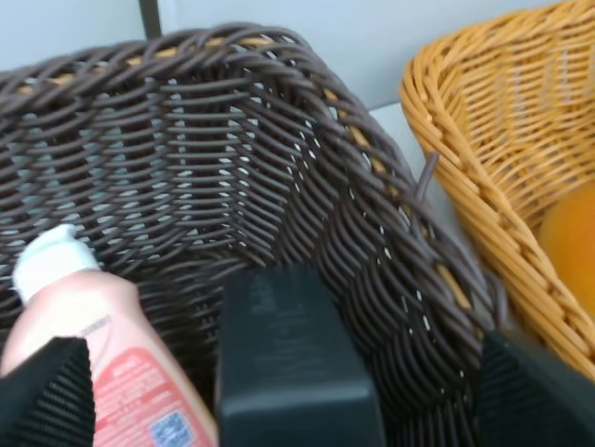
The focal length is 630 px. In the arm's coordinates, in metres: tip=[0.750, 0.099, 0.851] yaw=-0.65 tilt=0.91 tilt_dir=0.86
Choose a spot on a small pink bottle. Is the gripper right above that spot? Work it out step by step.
Small pink bottle: at (105, 352)
Where the gripper would land: (276, 375)
Error right in the image ≈ -0.047 m
Error up in the image ≈ 0.021 m
Image right, in the arm's axes = (cos(yaw), sin(yaw)) = (cos(-0.65), sin(-0.65)) = (0.796, -0.605)
Image up, in the arm's axes = (-sin(yaw), cos(yaw)) = (0.605, 0.796)
Move = error right * image right + error up * image up = -0.047 * (0.796, -0.605) + 0.021 * (0.605, 0.796) = (-0.025, 0.045) m
Goal = tip + move = (0.750, 0.099) + (-0.025, 0.045) = (0.725, 0.144) m
Length of the move = sqrt((-0.025)^2 + 0.045^2) = 0.051 m
Lined up (within 0.02 m)? 0.051 >= 0.02, so no
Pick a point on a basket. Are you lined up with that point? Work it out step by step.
Basket: at (187, 153)
Where the gripper would land: (276, 375)
Error right in the image ≈ -0.026 m
Error up in the image ≈ 0.095 m
Image right, in the arm's axes = (cos(yaw), sin(yaw)) = (cos(-0.65), sin(-0.65)) = (0.796, -0.605)
Image up, in the arm's axes = (-sin(yaw), cos(yaw)) = (0.605, 0.796)
Move = error right * image right + error up * image up = -0.026 * (0.796, -0.605) + 0.095 * (0.605, 0.796) = (0.037, 0.091) m
Goal = tip + move = (0.750, 0.099) + (0.037, 0.091) = (0.787, 0.190) m
Length of the move = sqrt(0.037^2 + 0.091^2) = 0.098 m
Lined up (within 0.02 m)? 0.098 >= 0.02, so no
